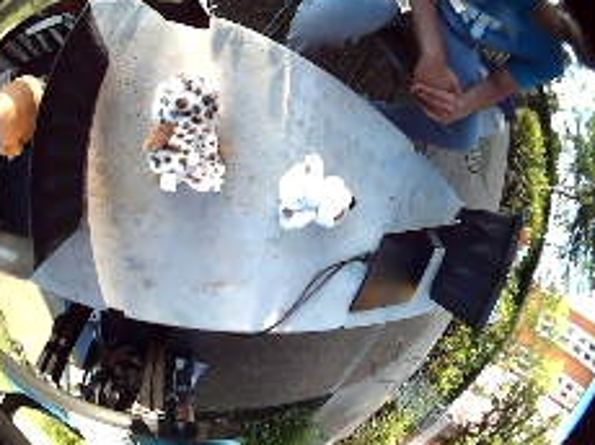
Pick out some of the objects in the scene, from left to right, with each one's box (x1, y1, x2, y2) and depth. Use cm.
1. spotted dalmatian plush toy: [142, 75, 225, 191]; 20.8 cm
2. white plush toy: [279, 153, 354, 230]; 29.6 cm
3. black laptop: [349, 230, 435, 310]; 52.0 cm

